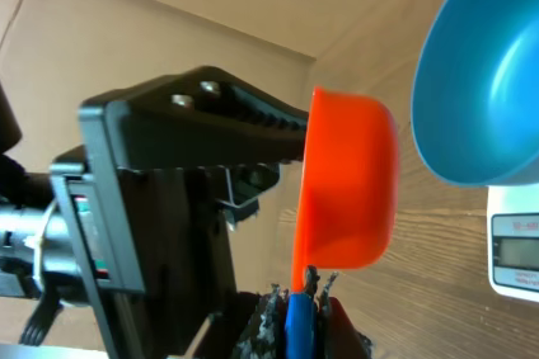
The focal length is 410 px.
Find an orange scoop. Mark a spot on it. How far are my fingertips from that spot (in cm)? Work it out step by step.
Where the fingertips would meet: at (312, 316), depth ~ 9.5 cm
Orange scoop: at (346, 213), depth ~ 11.6 cm
Forward = object depth - fingertip depth = 11.6 - 9.5 = 2.1 cm
Right of the fingertips ~ 1.0 cm
Down from the fingertips ~ -2.1 cm
Distance = sqrt(forward**2 + right**2 + down**2) = sqrt(2.1**2 + 1.0**2 + (-2.1)**2) = 3.1 cm
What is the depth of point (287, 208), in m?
0.974
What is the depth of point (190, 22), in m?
1.001
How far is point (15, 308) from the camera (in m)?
0.849
